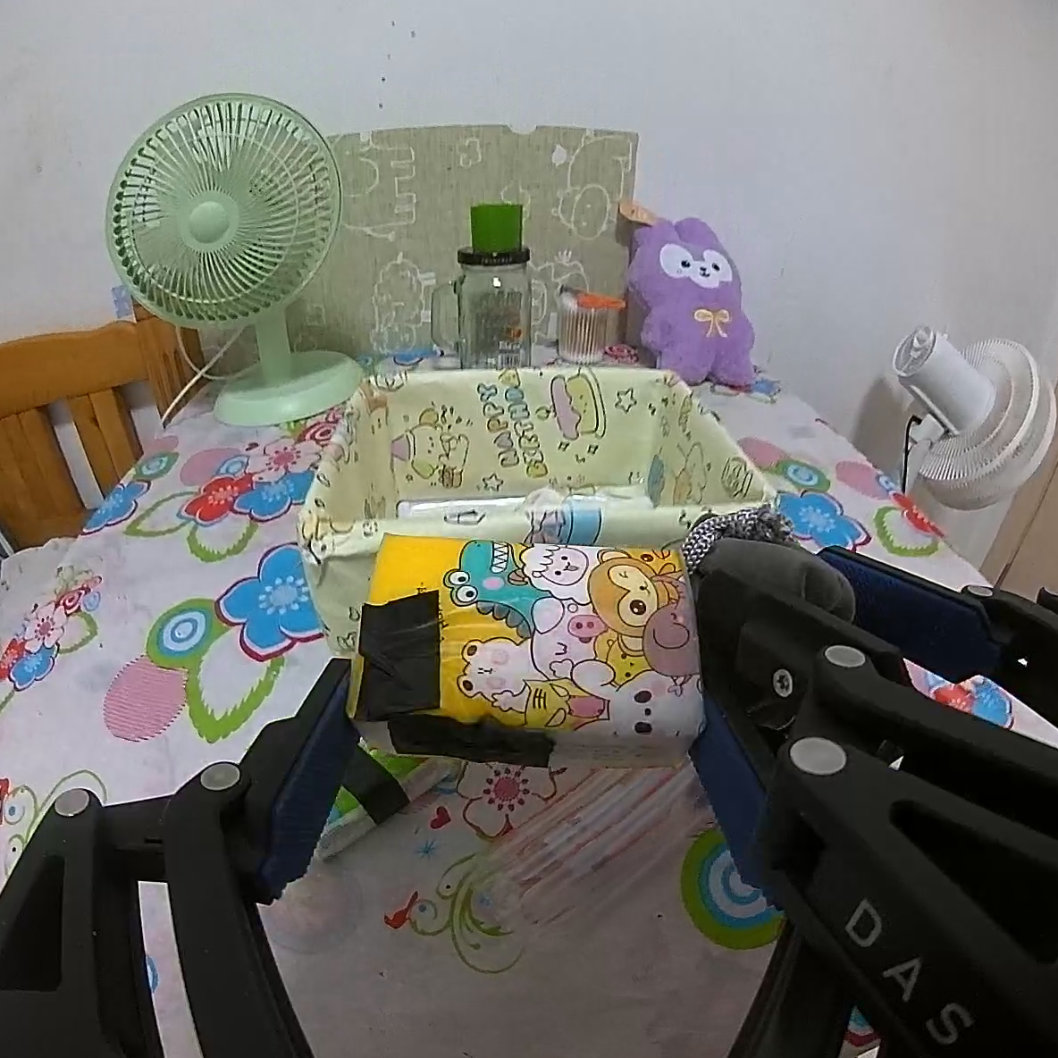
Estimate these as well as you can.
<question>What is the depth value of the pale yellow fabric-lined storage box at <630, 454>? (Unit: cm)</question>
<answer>~35.2 cm</answer>
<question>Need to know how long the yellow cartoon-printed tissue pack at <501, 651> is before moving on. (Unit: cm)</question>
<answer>~7.2 cm</answer>
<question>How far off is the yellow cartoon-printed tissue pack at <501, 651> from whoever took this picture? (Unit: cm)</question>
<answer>~11.1 cm</answer>
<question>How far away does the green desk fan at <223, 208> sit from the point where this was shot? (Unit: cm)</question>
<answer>~33.7 cm</answer>
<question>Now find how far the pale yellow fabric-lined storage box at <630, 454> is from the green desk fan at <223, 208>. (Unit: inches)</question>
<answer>~14.6 in</answer>
